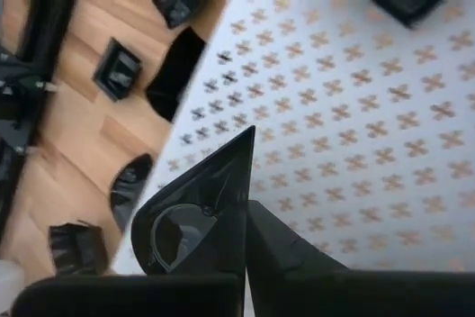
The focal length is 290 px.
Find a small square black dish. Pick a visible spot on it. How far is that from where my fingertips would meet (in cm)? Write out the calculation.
Where the fingertips would meet: pixel (244, 214), depth: about 10.9 cm
Small square black dish: pixel (117, 71), depth: about 35.4 cm
Ahead = object depth - fingertip depth = 35.4 - 10.9 = 24.5 cm
Right of the fingertips: about -13.0 cm
Down from the fingertips: about -13.1 cm
Distance = sqrt(ahead^2 + right^2 + down^2) = sqrt(24.5^2 + (-13.0)^2 + (-13.1)^2) = 30.7 cm
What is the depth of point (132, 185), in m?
0.33
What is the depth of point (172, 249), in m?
0.12
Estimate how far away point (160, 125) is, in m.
0.34
